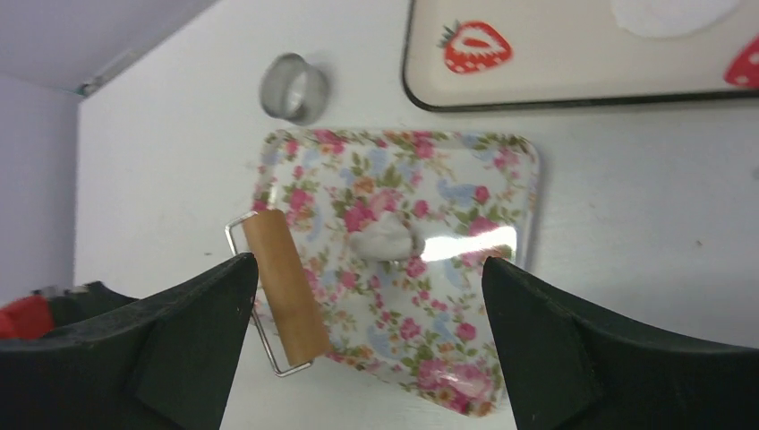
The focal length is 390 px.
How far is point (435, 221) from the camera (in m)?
0.335
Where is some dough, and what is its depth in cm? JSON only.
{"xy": [654, 18], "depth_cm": 26.0}
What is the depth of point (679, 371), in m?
0.053
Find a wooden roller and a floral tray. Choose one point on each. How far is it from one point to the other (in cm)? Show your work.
Wooden roller: at (294, 305), depth ≈ 26.5 cm
Floral tray: at (454, 179), depth ≈ 33.0 cm
Difference in the image plane ≈ 15.2 cm
Depth difference = 33.0 - 26.5 = 6.5 cm
Distance = √(difference in the image plane² + depth difference²) = √(15.2² + 6.5²) = 16.5 cm
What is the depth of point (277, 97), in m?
0.436
